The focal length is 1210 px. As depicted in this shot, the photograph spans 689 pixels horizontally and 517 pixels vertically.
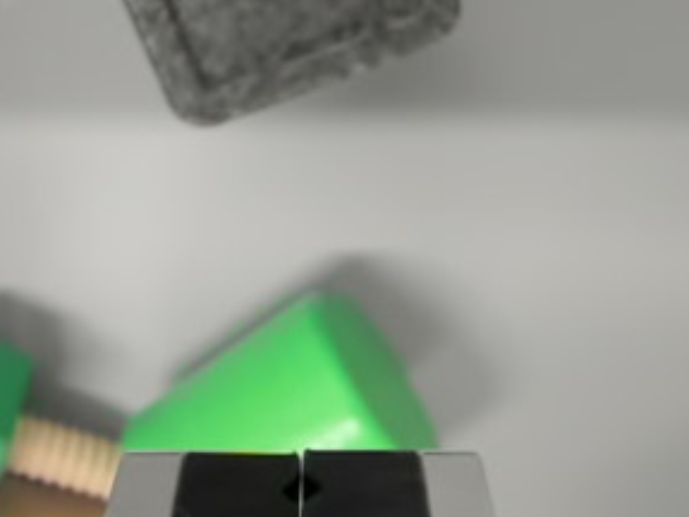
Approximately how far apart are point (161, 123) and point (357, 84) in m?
0.04

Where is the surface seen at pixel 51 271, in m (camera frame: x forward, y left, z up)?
(0.238, 0.057, -0.002)

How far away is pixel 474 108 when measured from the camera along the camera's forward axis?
0.23 m

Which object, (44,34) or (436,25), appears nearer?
(436,25)

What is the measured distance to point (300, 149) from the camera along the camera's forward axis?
231 mm

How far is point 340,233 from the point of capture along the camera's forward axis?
0.779ft

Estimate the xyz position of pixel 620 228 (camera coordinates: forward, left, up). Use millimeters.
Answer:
(238, -54, 6)

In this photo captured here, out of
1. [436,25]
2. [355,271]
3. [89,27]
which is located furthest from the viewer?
[355,271]

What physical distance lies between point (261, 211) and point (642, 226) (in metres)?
0.07

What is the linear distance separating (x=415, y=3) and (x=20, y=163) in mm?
85

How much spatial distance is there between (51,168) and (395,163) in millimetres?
66

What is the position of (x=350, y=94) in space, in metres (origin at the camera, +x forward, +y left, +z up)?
(0.228, -0.001, 0.031)

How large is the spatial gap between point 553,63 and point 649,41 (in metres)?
0.02

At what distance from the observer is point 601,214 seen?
0.24 meters

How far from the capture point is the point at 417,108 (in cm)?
22.9

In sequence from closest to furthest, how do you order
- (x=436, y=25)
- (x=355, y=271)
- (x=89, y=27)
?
(x=436, y=25) < (x=89, y=27) < (x=355, y=271)

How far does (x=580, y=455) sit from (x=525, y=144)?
69 mm

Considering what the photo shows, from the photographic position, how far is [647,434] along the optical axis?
254 mm

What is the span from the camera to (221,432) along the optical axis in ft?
0.69

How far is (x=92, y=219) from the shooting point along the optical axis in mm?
234

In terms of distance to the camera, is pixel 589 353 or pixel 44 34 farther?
pixel 589 353

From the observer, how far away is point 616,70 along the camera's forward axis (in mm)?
226
